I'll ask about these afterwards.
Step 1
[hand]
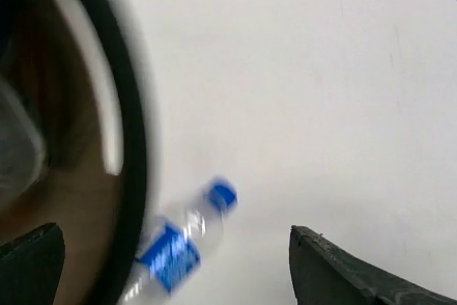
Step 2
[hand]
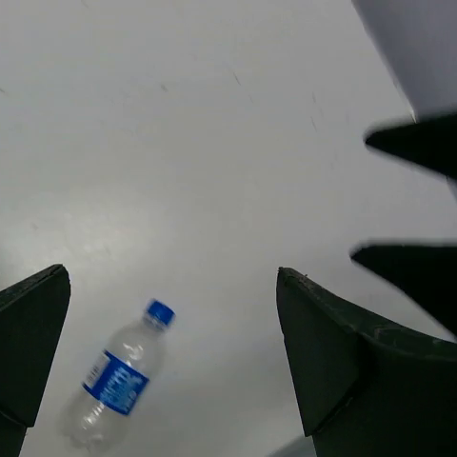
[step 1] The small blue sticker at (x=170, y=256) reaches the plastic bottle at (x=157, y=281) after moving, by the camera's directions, 1.1 centimetres left, 2.0 centimetres down and 0.2 centimetres back.
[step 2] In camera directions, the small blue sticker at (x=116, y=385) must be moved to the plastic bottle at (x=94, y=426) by 2.4 centimetres left, 4.5 centimetres down and 1.0 centimetres forward.
